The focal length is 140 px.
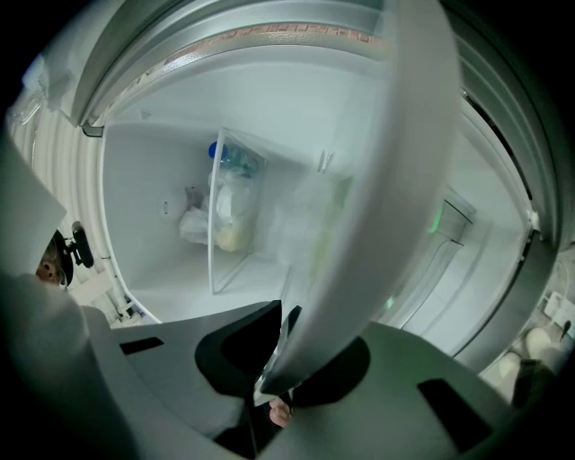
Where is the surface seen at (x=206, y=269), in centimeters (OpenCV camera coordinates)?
(-27.5, 12.0, 41.3)

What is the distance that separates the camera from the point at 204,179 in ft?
1.35

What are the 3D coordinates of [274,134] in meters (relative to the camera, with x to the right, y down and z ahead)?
(-0.023, -0.179, 0.209)

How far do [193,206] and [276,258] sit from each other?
1.229ft

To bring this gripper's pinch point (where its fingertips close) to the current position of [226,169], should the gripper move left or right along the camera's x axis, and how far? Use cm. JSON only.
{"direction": "left", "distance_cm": 13.8}

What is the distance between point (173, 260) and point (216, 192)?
0.32 meters

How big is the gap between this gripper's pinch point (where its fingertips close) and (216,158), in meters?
0.25

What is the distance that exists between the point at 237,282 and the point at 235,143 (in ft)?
1.28

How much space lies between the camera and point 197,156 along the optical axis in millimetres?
349

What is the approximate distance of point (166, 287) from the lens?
298 mm

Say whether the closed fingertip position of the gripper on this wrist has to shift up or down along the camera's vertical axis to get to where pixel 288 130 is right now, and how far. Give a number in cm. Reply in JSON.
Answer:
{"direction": "up", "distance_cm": 22.0}

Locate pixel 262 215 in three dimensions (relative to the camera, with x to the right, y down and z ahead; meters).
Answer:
(-0.097, -0.076, 0.523)

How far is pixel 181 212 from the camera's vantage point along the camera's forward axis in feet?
1.18

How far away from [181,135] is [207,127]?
104mm

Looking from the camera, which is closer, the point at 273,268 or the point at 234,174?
the point at 234,174

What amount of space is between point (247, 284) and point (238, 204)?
9.87 inches

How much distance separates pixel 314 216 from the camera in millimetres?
490

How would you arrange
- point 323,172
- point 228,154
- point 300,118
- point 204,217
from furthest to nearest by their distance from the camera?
1. point 323,172
2. point 204,217
3. point 228,154
4. point 300,118

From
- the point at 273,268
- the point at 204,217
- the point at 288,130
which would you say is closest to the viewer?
the point at 288,130

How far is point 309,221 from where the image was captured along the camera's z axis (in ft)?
1.64

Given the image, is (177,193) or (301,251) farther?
(301,251)

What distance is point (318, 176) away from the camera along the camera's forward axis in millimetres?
439

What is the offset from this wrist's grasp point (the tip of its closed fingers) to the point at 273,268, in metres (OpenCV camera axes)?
(-0.049, 0.082, 0.426)

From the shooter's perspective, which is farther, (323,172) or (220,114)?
(323,172)

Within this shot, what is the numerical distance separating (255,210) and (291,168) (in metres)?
0.20

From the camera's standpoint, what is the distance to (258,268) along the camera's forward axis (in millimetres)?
510

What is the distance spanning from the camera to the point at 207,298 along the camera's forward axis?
0.32 metres
